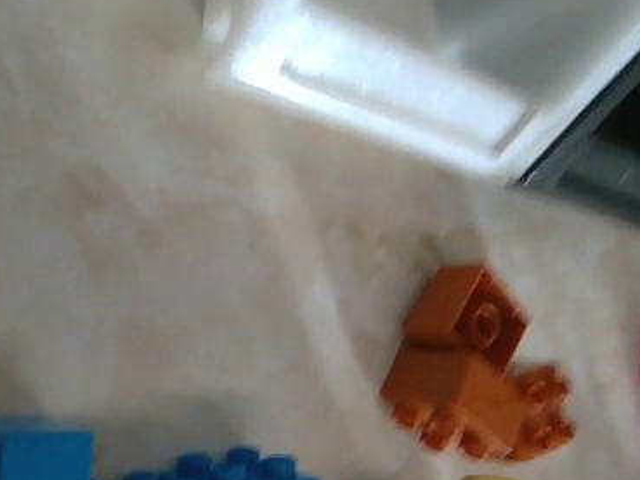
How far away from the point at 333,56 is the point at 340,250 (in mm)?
70

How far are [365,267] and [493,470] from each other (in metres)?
0.099

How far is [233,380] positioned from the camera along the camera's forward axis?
0.646 feet

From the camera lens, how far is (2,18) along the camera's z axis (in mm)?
163

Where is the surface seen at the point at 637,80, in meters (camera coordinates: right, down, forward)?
(0.097, -0.049, 0.228)

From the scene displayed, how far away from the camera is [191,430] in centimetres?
18.6

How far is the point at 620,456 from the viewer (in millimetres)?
328

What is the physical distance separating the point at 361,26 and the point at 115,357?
0.108 metres

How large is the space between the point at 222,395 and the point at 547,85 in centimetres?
14.0

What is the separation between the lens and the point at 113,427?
0.562 ft

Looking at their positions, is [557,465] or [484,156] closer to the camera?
[484,156]

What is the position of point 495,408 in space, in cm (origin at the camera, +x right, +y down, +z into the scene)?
(5.4, 5.3, 22.3)

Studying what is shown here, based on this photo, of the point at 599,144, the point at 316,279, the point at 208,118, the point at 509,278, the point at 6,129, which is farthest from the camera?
the point at 509,278

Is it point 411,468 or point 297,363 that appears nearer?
point 297,363

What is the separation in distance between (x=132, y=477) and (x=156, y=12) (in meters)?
0.128

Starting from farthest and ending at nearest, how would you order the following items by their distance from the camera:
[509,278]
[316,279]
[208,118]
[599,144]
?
[509,278] > [599,144] > [316,279] > [208,118]

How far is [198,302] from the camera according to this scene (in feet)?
0.630

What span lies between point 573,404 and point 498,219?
0.090m

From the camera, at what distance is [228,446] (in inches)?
7.62

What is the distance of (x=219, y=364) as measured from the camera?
19.4cm

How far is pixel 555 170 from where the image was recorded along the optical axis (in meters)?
0.247

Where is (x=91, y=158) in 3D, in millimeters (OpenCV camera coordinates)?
(-61, -22, 175)
